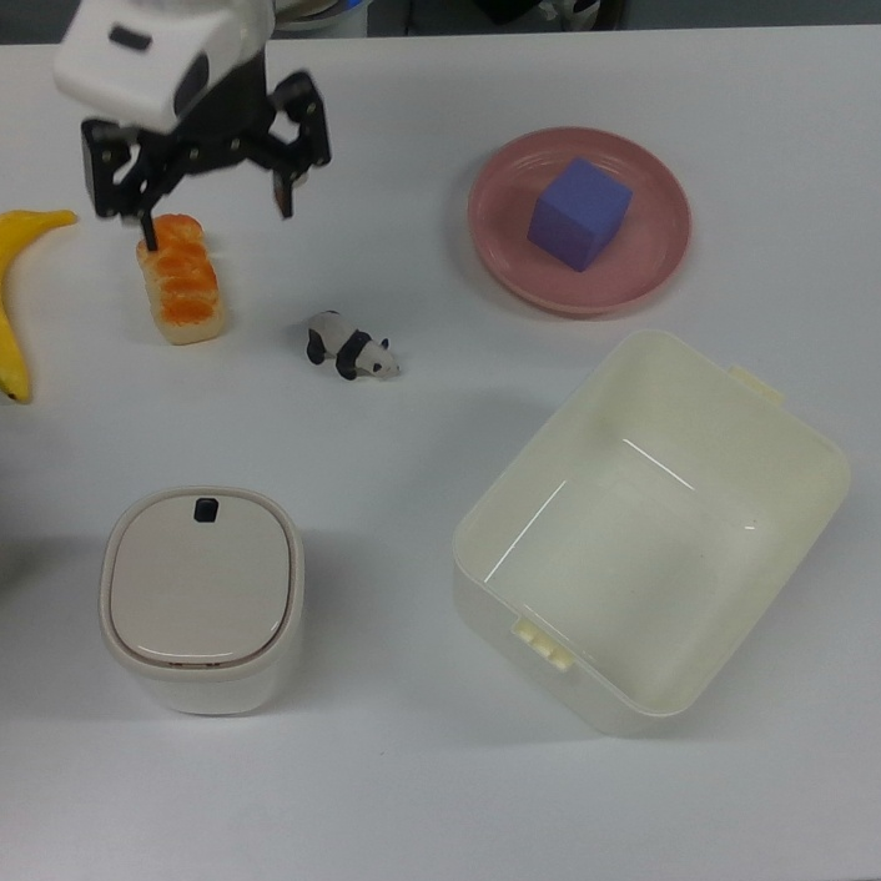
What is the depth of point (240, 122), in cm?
62.1
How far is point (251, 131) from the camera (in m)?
0.665
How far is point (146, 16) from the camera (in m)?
0.537
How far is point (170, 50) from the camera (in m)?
0.534
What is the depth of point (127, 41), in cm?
53.6
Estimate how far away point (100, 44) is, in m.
0.537
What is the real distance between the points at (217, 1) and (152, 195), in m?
0.166
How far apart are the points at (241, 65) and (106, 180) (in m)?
0.116
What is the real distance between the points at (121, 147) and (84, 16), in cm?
11.2
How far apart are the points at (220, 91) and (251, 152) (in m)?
0.077
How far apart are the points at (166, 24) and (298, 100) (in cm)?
13.8
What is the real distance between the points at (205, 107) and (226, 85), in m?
0.018
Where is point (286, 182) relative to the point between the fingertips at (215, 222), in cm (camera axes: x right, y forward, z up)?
4.9, -2.5, 2.0
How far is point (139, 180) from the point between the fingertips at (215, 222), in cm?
6.5
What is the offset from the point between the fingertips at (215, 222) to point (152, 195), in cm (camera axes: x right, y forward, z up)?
-2.9, -6.2, 0.4
